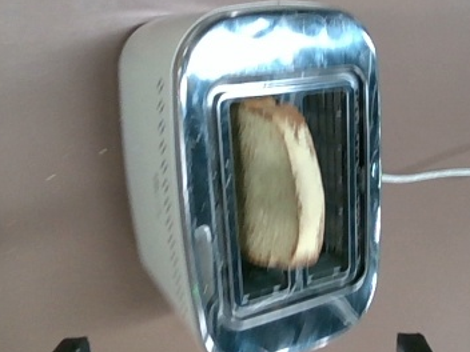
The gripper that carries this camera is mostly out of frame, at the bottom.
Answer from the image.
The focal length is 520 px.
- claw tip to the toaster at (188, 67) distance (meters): 0.18
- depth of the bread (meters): 0.31
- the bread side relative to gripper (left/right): right
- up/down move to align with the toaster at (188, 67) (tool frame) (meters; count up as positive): 0.10
